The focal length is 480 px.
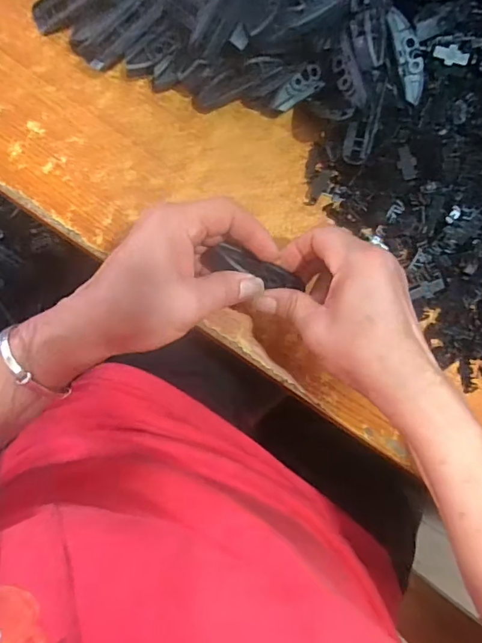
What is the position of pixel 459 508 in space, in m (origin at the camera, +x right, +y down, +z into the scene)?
(0.123, 0.105, 0.268)

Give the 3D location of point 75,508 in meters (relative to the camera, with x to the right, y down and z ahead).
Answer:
(-0.096, 0.109, 0.277)

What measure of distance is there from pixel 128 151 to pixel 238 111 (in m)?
0.10

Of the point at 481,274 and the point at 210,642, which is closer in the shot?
the point at 210,642

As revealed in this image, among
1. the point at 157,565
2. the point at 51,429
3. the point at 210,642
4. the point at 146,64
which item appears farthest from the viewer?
the point at 51,429

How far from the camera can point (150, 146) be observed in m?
0.38

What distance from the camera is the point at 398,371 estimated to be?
0.871 ft

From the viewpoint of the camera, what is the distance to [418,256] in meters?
0.38

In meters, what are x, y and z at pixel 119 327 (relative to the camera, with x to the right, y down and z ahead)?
(-0.068, 0.004, 0.267)

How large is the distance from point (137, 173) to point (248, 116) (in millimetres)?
105

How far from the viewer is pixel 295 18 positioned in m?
0.35

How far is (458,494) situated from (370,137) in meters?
0.26

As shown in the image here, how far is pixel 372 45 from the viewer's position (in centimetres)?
34.1

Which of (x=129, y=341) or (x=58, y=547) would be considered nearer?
(x=58, y=547)

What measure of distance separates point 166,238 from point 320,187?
6.84 inches

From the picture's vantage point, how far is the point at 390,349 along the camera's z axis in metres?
0.27

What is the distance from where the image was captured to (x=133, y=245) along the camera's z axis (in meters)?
0.27

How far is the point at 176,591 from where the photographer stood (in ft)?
0.72

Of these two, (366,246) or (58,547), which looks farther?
(366,246)

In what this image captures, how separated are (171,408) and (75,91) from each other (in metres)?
0.28

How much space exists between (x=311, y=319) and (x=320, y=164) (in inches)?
6.42

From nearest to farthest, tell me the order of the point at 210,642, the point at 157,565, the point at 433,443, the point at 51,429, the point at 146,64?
the point at 210,642, the point at 157,565, the point at 433,443, the point at 146,64, the point at 51,429

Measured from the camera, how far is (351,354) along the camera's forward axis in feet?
0.90
